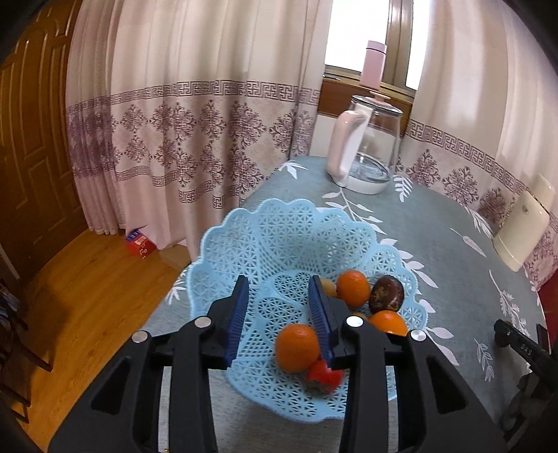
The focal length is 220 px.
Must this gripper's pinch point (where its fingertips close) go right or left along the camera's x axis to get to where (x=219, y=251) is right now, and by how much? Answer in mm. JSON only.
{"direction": "left", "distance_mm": 50}

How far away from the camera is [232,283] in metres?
0.188

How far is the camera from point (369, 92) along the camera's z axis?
492 mm

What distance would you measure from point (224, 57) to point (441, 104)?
63.6cm

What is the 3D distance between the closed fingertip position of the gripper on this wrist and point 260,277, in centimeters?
8.8

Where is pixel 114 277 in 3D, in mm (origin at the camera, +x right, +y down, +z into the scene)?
(-922, 280, 940)

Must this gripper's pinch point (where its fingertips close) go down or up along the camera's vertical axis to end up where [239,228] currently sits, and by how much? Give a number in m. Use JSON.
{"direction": "up", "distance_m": 0.035}

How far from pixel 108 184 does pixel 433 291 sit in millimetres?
1500

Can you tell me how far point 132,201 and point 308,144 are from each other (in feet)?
3.193

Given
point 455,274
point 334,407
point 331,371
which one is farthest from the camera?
point 455,274

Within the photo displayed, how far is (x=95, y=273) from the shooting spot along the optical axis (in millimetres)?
923

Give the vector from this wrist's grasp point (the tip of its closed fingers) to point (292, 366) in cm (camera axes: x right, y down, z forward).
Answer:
(1.2, 6.7, 0.4)

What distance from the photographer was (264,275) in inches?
8.65

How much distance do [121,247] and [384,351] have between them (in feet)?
4.857

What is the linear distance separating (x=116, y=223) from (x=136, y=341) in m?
1.512

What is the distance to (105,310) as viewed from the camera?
30.62 inches

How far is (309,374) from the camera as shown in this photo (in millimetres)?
126

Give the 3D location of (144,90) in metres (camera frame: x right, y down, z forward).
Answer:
(-0.536, -0.559, 0.613)

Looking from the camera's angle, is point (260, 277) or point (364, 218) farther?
point (364, 218)

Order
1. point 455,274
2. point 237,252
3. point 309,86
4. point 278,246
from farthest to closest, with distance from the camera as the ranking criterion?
1. point 309,86
2. point 455,274
3. point 278,246
4. point 237,252

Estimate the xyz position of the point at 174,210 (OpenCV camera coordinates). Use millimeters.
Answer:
(-503, -89, 970)

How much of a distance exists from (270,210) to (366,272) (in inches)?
5.16

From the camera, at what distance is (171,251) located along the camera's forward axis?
110.4 centimetres

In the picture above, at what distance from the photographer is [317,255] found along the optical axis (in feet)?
0.814

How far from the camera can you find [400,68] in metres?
0.491

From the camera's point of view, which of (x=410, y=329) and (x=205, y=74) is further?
(x=205, y=74)

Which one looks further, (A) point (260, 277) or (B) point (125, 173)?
(B) point (125, 173)
